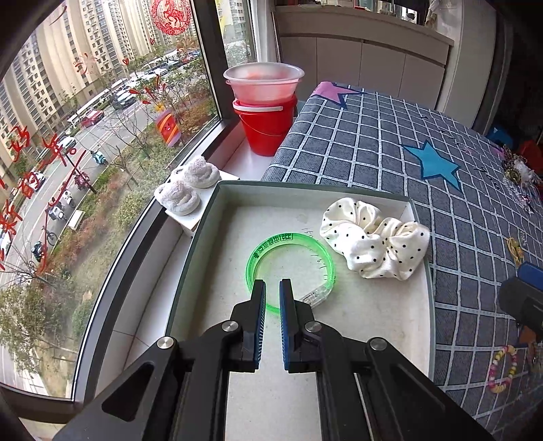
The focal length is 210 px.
Which is nearer to us in this shot, the point at [244, 388] or the point at [336, 267]?

the point at [244, 388]

Which is nearer to us in this shot, the point at [218, 98] or the point at [202, 343]?

the point at [202, 343]

Which is nearer to us in this shot, the point at [246, 401] or the point at [349, 125]?

the point at [246, 401]

What's the as-the-crow-flies distance from the point at [349, 125] to the point at [218, 98]?

97.6 centimeters

I'm wondering how far the point at [336, 267] is from the point at [202, 343].

14.5 centimeters

Looking at this photo, what's the depth of the point at [341, 298]?

17.0 centimeters

In three-dimensional space, how far apart are the point at [341, 298] and the point at [244, 388]?

11.4 centimeters

